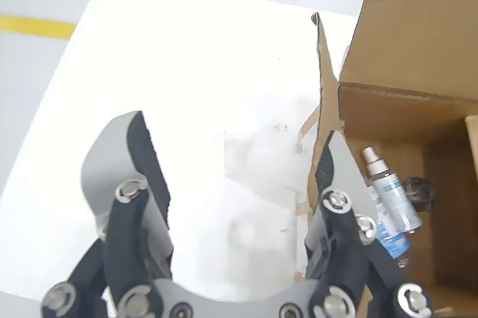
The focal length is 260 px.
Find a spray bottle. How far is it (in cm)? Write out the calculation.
Position in the image: (388, 191)
Edge pixels: (367, 147), (411, 232)
Size in pixels = sqrt((411 - 367)^2 + (232 - 147)^2) = 96 px
Actual size: about 13.8 cm
Depth = focal length * actual size / size in pixels = 260 * 13.8 / 96 = 37.4 cm
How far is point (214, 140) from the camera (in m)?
0.426
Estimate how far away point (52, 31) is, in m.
1.183
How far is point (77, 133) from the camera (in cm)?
41.2
